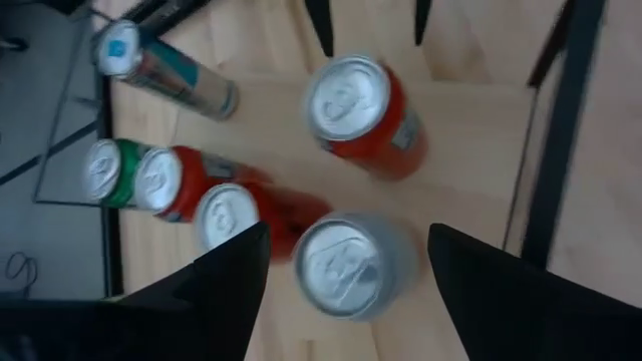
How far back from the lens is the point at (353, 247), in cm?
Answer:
Roughly 18.0 cm.
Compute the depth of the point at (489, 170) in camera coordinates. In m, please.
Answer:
Looks like 0.265 m.
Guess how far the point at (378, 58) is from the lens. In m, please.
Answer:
That's 0.368 m.
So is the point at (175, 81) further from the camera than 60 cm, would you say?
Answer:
no
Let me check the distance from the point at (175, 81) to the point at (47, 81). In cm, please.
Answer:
Straight line: 291.4 cm.
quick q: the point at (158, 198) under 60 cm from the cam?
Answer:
yes
